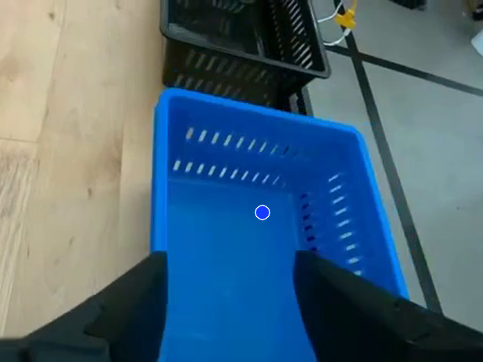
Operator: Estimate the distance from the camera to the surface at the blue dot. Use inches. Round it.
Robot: 9 in
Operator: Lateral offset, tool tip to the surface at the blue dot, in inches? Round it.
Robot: 1 in right
